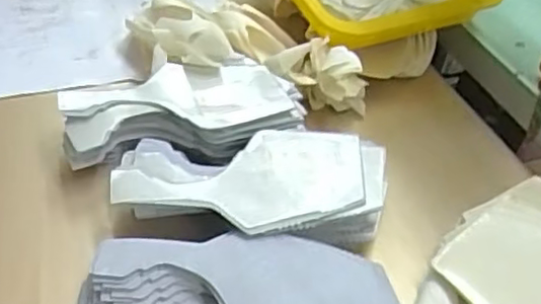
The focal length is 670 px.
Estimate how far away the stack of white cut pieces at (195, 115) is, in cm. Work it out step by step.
Opposite edges: (62, 117), (302, 106)
Real size ≈ 20.5 cm
Size in pixels = √((302 − 62)² + (117 − 106)²) = 240 px
Depth = focal length × real size / size in pixels = 670 × 20.5 / 240 = 57.2 cm
